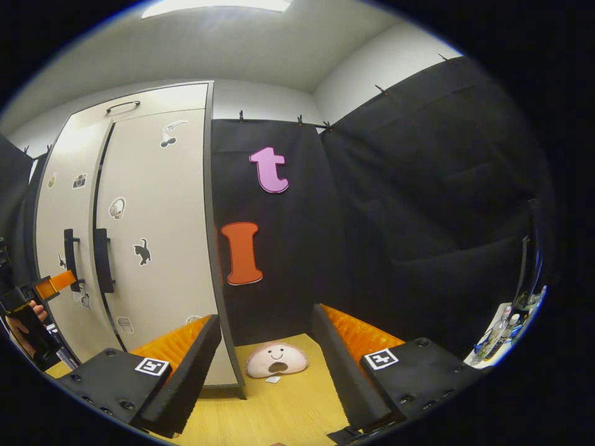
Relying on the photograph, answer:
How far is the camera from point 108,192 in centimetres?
27.7

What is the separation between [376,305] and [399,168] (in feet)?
2.432

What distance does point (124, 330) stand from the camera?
0.783 feet

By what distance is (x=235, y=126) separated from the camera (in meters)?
0.975

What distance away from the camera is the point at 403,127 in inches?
28.46

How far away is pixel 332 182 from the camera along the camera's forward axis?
1111 mm

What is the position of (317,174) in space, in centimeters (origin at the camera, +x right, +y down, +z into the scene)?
(11.9, -30.5, 108.0)

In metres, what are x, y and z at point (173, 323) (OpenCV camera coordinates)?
(-0.238, 0.234, 0.295)

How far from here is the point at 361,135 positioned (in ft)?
3.071

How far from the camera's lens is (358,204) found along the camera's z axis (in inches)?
39.34

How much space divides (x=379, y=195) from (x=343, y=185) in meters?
0.241

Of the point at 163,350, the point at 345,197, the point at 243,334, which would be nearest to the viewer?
the point at 163,350

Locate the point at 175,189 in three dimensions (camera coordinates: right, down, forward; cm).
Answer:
(-24.5, -8.1, 34.4)

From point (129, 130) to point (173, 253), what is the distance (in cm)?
38.3

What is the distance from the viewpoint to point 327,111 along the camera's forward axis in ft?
5.771

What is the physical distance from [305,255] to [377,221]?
15.95 inches

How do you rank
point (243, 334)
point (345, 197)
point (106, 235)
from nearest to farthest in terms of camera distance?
point (106, 235) < point (243, 334) < point (345, 197)

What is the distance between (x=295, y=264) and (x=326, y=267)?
0.170 m

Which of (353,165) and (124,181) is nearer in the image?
(124,181)

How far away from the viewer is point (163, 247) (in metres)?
0.316

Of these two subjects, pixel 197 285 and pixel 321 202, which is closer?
pixel 197 285

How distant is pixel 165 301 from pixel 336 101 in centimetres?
217.5

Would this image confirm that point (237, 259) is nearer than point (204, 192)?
No
